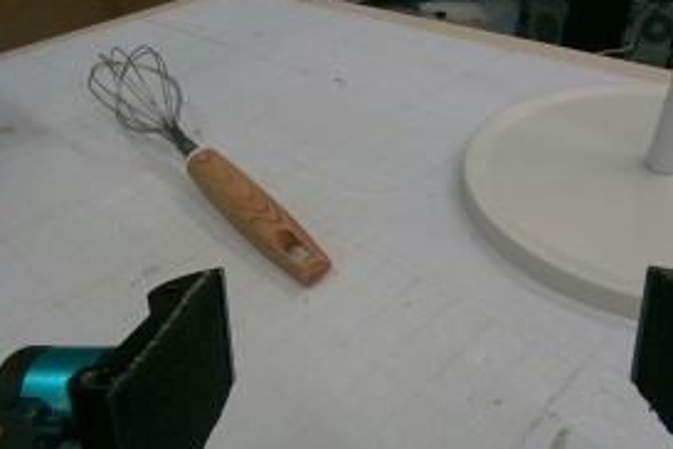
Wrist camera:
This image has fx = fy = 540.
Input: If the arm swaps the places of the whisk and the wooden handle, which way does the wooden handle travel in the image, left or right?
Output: left
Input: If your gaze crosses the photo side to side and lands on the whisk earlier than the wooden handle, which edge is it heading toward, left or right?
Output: right
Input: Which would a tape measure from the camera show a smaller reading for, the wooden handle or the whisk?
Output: the wooden handle
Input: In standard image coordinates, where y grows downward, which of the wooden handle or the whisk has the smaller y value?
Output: the whisk
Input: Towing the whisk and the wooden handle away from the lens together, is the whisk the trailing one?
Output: no
